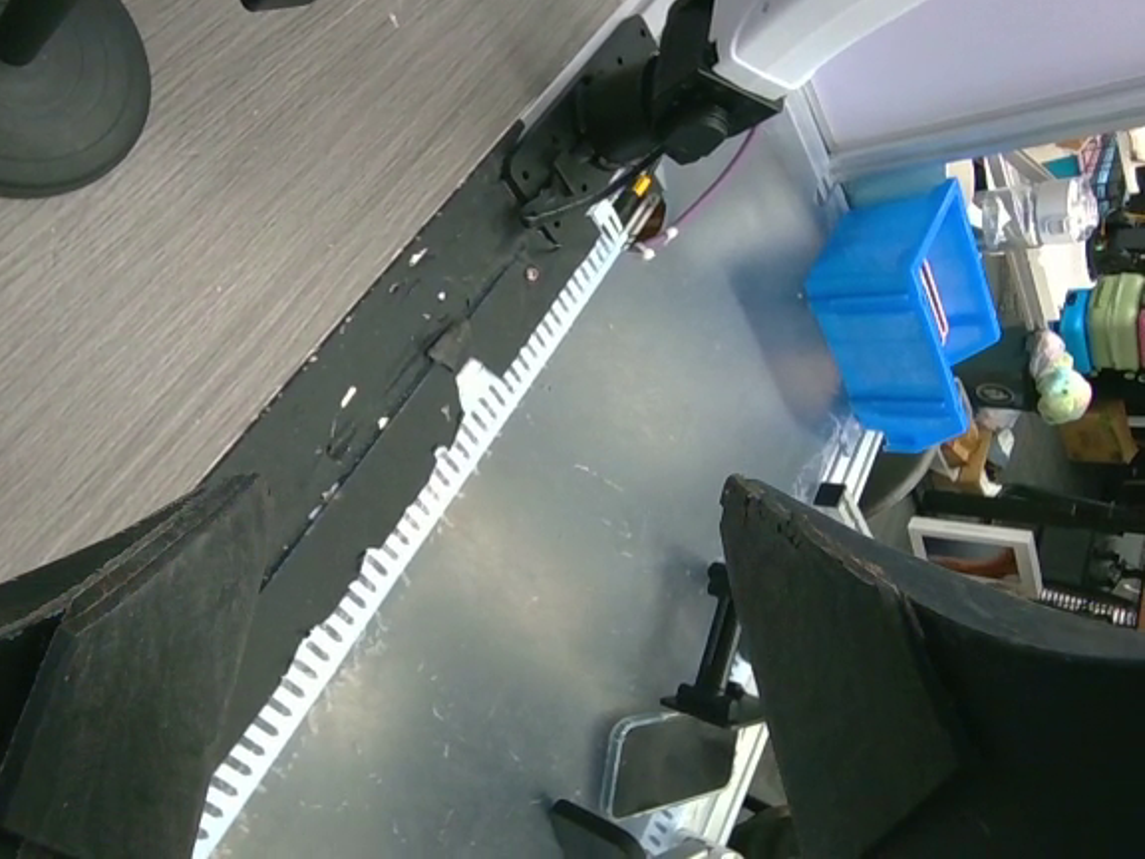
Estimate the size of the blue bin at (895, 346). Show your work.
Actual span ≈ 25.0 cm
Opposite edges: (873, 207), (945, 440)
Span in the image = √((945 - 873)² + (440 - 207)²) = 244 px
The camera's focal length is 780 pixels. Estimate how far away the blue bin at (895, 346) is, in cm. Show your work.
Depth = focal length × actual span / span in the image = 780 × 25.0 / 244 = 79.9 cm
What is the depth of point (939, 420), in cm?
78.5
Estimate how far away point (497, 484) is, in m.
0.506
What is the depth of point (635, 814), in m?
0.584
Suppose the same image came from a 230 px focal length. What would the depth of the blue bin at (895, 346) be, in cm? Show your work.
Depth = focal length × actual span / span in the image = 230 × 25.0 / 244 = 23.6 cm
